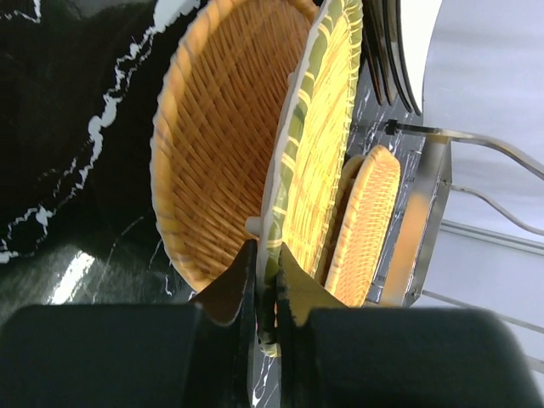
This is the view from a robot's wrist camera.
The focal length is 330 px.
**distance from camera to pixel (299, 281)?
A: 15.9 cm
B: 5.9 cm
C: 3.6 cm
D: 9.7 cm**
D

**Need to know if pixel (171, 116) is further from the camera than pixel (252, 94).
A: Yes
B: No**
B

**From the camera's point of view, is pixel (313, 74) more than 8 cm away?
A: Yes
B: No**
A

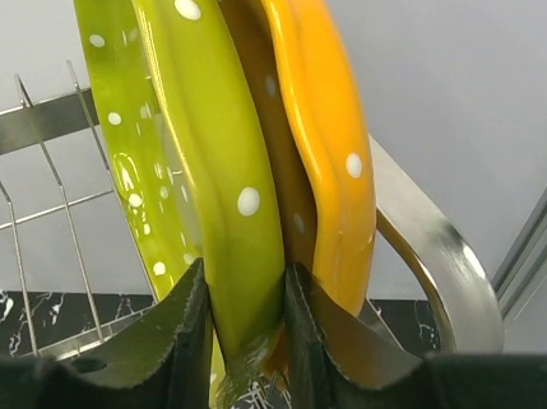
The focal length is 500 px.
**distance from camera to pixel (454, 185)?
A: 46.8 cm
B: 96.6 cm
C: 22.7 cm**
A

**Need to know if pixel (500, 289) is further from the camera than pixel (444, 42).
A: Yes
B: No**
A

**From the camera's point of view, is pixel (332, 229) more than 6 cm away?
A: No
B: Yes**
B

